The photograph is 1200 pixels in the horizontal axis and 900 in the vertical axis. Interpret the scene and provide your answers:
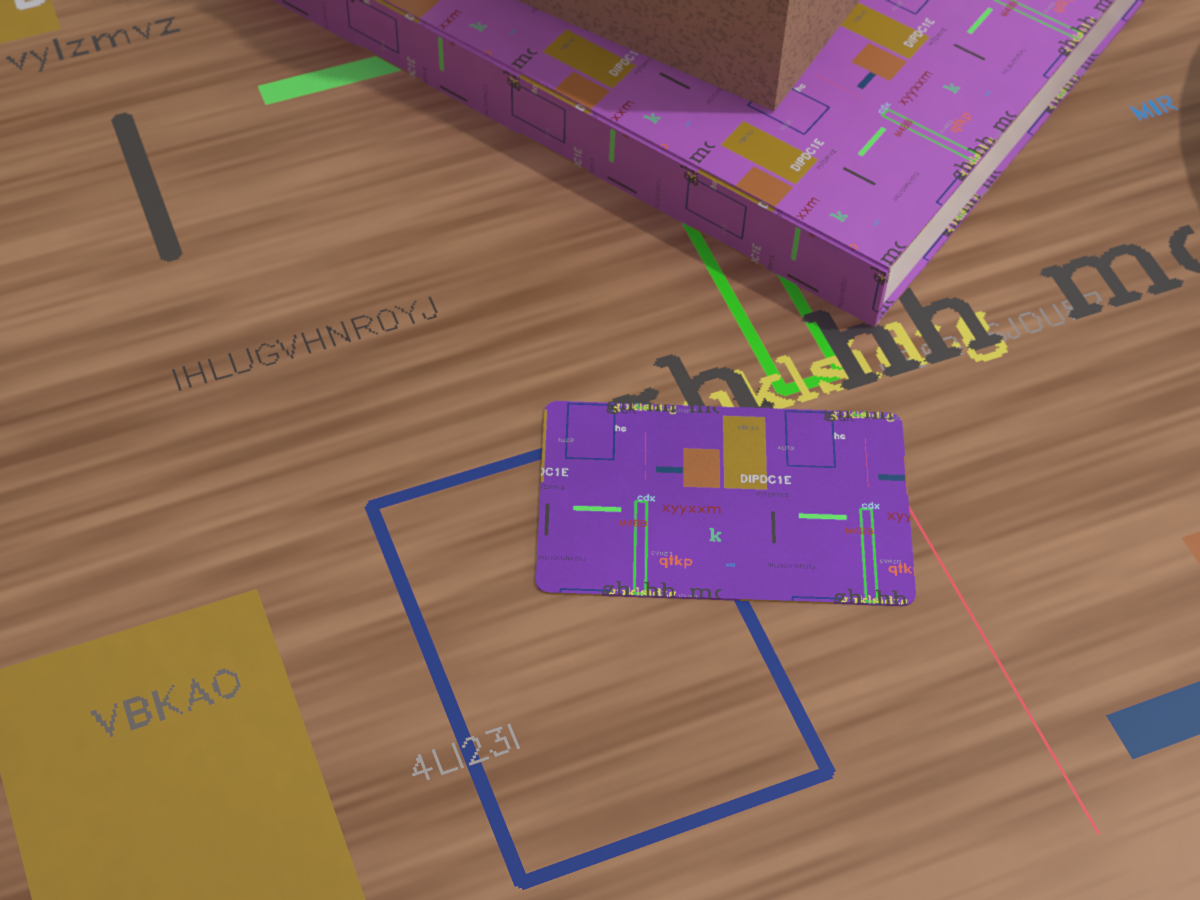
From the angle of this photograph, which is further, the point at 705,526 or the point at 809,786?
the point at 705,526

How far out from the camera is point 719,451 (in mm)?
476

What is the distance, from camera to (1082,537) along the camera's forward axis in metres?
0.466

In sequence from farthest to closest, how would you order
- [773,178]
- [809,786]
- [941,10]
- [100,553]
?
[941,10] → [773,178] → [100,553] → [809,786]

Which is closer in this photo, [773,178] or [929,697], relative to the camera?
[929,697]

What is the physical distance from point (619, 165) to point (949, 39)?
3.73 inches

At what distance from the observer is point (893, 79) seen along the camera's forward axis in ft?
1.709

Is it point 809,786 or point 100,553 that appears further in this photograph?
point 100,553

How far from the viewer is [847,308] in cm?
50.2

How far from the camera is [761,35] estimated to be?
1.624 feet

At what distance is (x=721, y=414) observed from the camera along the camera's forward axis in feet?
1.583

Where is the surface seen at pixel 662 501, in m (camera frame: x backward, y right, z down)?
(-0.467, 0.015, 0.012)

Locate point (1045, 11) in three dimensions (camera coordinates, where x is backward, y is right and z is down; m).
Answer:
(-0.538, 0.119, -0.117)

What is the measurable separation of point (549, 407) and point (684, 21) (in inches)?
4.17

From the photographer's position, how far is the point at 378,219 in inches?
20.36

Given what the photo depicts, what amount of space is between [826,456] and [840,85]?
4.15 inches

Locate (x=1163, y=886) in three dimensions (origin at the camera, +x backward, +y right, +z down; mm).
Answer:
(-415, 117, 90)

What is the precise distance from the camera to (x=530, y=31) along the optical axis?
0.528 m

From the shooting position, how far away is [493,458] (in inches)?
18.67

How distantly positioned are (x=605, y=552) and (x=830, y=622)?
0.053 meters

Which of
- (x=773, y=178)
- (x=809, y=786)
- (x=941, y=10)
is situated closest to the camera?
(x=809, y=786)

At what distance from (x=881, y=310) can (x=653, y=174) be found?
6.8 cm

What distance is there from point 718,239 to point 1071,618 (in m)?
0.134
